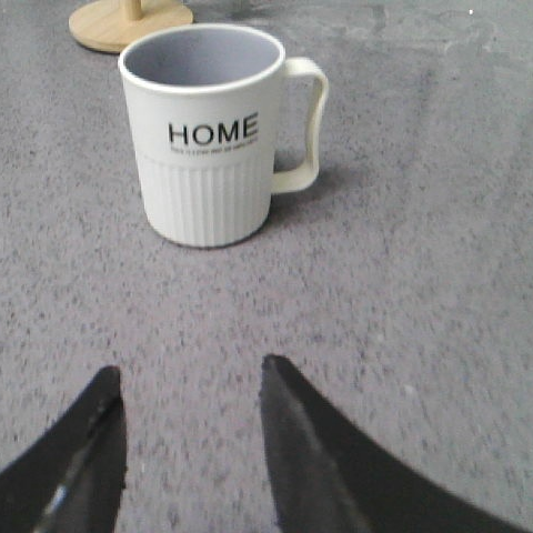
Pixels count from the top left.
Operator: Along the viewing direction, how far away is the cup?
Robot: 24.8 cm
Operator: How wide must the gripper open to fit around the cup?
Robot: 10.4 cm
